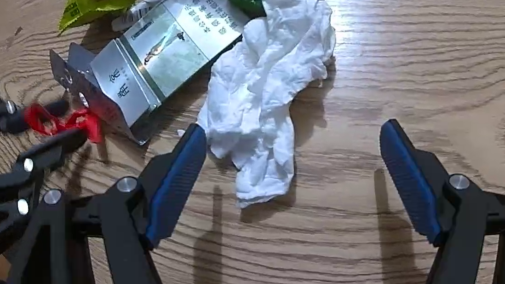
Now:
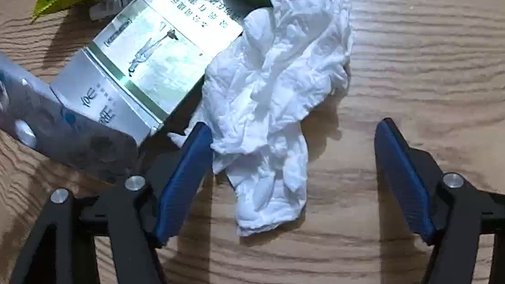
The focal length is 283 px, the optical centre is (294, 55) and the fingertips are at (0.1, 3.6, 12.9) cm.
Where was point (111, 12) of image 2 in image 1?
[130, 24]
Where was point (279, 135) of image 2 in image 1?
[268, 117]
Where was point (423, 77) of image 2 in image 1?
[403, 69]
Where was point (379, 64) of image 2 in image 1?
[363, 60]
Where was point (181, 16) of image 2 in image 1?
[191, 22]
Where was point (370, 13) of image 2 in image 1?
[356, 16]
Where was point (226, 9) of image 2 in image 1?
[227, 18]
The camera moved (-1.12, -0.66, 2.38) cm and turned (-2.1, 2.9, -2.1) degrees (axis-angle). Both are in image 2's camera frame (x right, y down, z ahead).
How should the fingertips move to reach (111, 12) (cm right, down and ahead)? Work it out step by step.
In image 1: (130, 24)
Lens distortion: too large to triangulate
Estimated depth ~ 15.8 cm
Right of the camera ~ -12.2 cm
Down from the camera ~ -2.9 cm
Offset = (right, down, depth) - fingertips = (-12.2, -2.9, 15.8) - (0.1, 3.6, 12.9) = (-12.3, -6.5, 2.9) cm
Between the fingers? no
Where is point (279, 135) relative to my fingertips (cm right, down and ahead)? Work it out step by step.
In image 1: (268, 117)
Lens distortion: small
With the camera's turn undone = (268, 117) rotated by (2.1, -2.9, 2.1) degrees = (252, 105)
Parallax in y = 105 - 135 = -30 px
Pixels from centre = 105 - 55 = 50 px
Depth = (focal length * move down - pixels from centre * move ahead) / parallax = (283 * (-0.66) - 50 * 2.38) / (-30) = (-186.78 - 119) / (-30) = -305.78 / (-30) = 10.2 cm
Right of the camera = (x - centre x) * depth / focal length = (279 - 294) * 10.2 / 283 = -0.5 cm
Down from the camera = (y - centre y) * depth / focal length = (135 - 55) * 10.2 / 283 = 2.9 cm
Offset = (right, down, depth) - fingertips = (-0.5, 2.9, 10.2) - (0.1, 3.6, 12.9) = (-0.6, -0.7, -2.7) cm
Between the fingers? maybe
